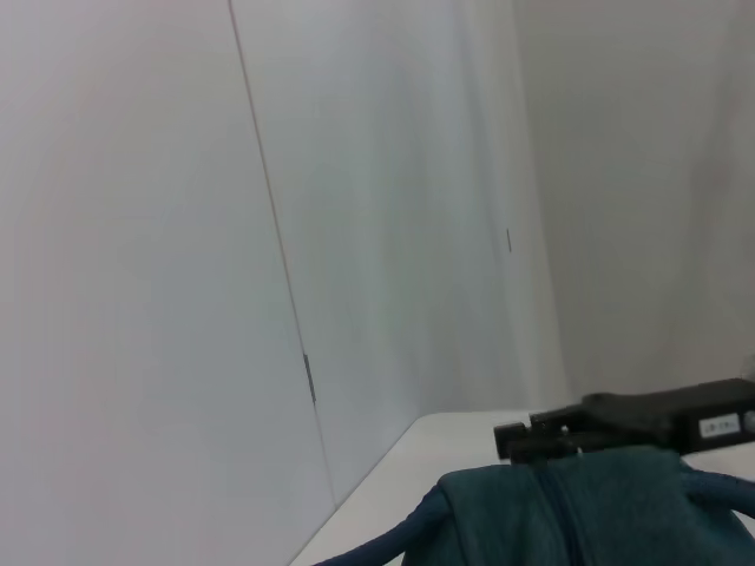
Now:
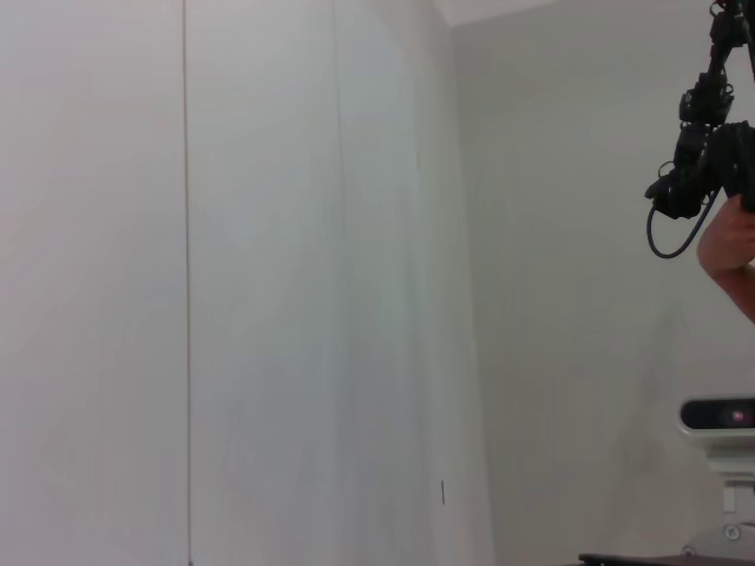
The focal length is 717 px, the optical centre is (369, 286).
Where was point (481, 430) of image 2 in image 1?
[535, 171]
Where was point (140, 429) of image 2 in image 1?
[233, 240]
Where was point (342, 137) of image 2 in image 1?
out of view
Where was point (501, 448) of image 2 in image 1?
[557, 187]
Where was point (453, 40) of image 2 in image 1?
out of view
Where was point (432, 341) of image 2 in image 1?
[485, 83]
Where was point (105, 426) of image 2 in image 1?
[198, 244]
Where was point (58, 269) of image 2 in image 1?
[103, 70]
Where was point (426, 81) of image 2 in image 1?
out of view
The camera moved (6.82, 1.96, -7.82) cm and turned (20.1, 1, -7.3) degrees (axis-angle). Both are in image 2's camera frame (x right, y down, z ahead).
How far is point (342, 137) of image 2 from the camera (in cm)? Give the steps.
Same point in image 1: out of view, so can't triangulate
Depth ≈ 103.0 cm
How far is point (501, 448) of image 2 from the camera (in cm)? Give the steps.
Same point in image 1: (557, 187)
Lens distortion: small
With the camera's turn undone = (557, 187) rotated by (-20.1, -1, 7.3) degrees = (542, 465)
Disparity in x = 542 − 501 = 41 px
Pixels from centre = 542 − 369 = 173 px
Depth = (focal length × move right − pixels from centre × move ahead) ÷ disparity = (717 × 6.82 − 173 × (-7.82)) ÷ 41 = (4889.94 − (-1352.86)) ÷ 41 = 6242.8 ÷ 41 = 152.3 cm
